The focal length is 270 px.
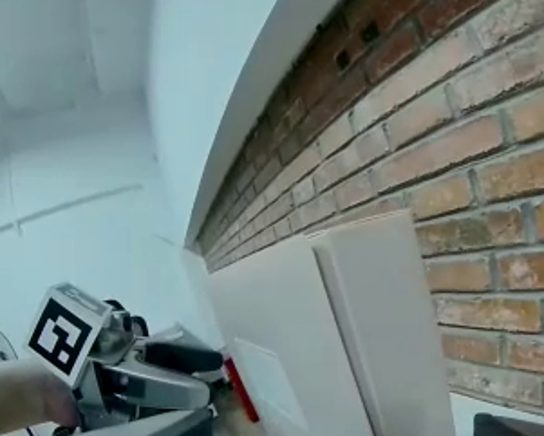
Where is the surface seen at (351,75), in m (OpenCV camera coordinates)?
(0.129, -0.259, 0.467)

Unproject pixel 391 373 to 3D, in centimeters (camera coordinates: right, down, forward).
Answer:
(4.3, 5.7, 8.4)

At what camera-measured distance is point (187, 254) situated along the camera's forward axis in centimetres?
259.6

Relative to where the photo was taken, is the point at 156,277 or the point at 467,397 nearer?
the point at 467,397

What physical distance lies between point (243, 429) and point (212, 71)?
82.31 inches

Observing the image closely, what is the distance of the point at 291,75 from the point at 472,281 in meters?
0.579

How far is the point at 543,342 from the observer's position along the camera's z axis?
0.675ft

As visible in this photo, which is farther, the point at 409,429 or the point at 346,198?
the point at 346,198

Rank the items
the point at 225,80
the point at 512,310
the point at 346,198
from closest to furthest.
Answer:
the point at 512,310
the point at 346,198
the point at 225,80

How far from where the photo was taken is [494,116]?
25.7cm

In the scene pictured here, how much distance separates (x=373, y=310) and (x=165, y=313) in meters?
2.698

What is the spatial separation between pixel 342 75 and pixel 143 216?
2492 millimetres

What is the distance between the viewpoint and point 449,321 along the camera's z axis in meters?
0.342

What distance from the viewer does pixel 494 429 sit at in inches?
1.60

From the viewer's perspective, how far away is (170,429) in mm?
64

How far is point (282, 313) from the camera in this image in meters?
0.114

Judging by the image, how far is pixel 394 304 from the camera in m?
0.092

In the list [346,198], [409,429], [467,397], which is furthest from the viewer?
[346,198]

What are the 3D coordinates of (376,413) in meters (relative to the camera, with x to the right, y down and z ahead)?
(0.037, 0.072, 0.079)

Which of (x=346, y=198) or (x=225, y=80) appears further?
(x=225, y=80)

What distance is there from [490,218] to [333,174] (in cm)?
33.4

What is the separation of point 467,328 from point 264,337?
1.157 feet

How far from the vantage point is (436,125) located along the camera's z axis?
0.333 meters
